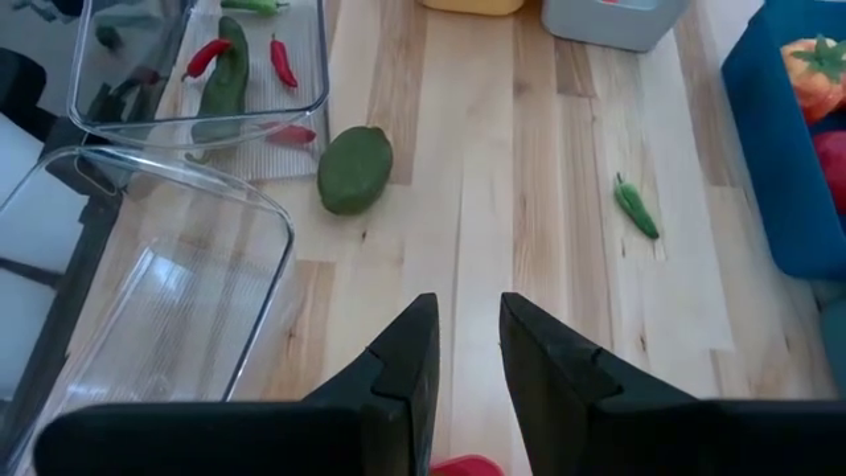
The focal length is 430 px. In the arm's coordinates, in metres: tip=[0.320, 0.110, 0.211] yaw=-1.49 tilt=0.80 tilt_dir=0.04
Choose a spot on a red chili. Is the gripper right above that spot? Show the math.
Red chili: pixel (218, 45)
Where the gripper would land: (434, 397)
Gap right in the picture ≈ -0.185 m
Gap up in the picture ≈ 0.274 m
Picture right, in the arm's axes = (cos(yaw), sin(yaw)) = (cos(-1.49), sin(-1.49)) = (0.081, -0.997)
Picture up, in the arm's axes = (-sin(yaw), cos(yaw)) = (0.997, 0.081)
Move = gap right × picture right + gap up × picture up = -0.185 × (0.081, -0.997) + 0.274 × (0.997, 0.081) = (0.258, 0.207) m
New position = tip + move = (0.320, 0.110) + (0.258, 0.207) = (0.578, 0.317) m
Length of the move = √(0.258² + 0.207²) = 0.331 m
Lined up (within 0.02 m)? 0.331 ≥ 0.02, so no
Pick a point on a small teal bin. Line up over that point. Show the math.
Small teal bin: pixel (803, 224)
Where the gripper would land: (434, 397)
Gap right in the picture ≈ 0.285 m
Gap up in the picture ≈ 0.124 m
Picture right, in the arm's axes = (cos(yaw), sin(yaw)) = (cos(-1.49), sin(-1.49)) = (0.081, -0.997)
Picture up, in the arm's axes = (-sin(yaw), cos(yaw)) = (0.997, 0.081)
Move = gap right × picture right + gap up × picture up = 0.285 × (0.081, -0.997) + 0.124 × (0.997, 0.081) = (0.147, -0.274) m
New position = tip + move = (0.320, 0.110) + (0.147, -0.274) = (0.467, -0.164) m
Length of the move = √(0.147² + (-0.274)²) = 0.311 m
Lined up before the move (within 0.02 m)? 0.311 ≥ 0.02, so no
